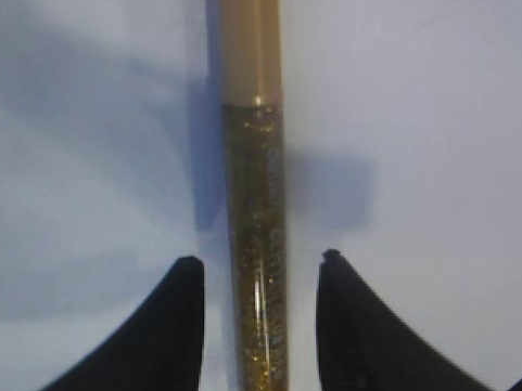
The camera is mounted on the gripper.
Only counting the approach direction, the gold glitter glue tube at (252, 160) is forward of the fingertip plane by 12 mm.
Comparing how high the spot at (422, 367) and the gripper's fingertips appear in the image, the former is lower.
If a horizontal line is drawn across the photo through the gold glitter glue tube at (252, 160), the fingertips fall below it.
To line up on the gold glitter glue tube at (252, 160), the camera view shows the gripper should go up.
